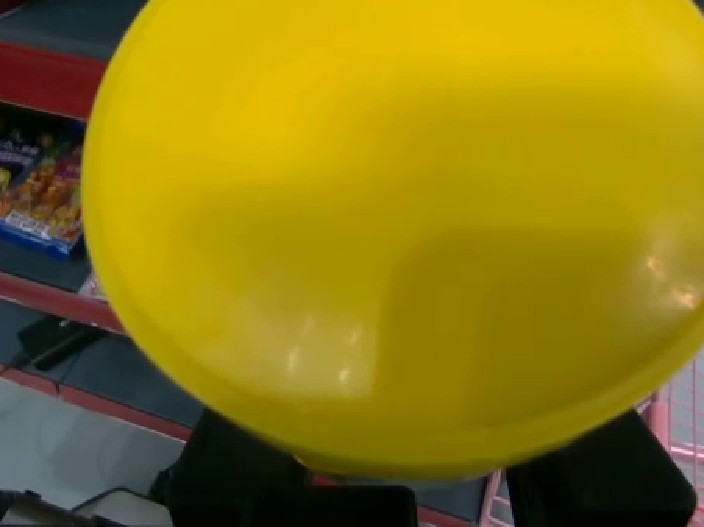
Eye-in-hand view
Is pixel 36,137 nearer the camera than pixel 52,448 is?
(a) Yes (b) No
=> (a)
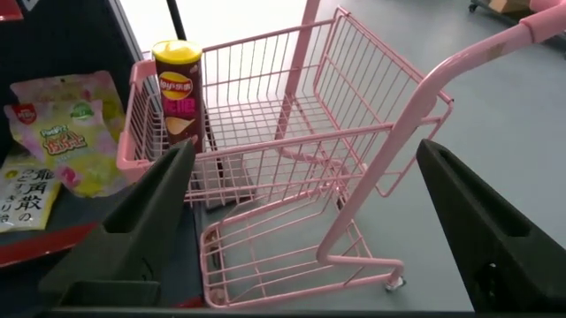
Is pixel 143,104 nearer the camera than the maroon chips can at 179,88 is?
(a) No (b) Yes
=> (a)
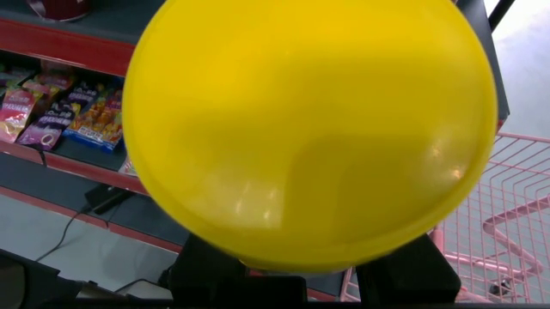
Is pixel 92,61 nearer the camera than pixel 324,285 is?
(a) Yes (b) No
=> (a)
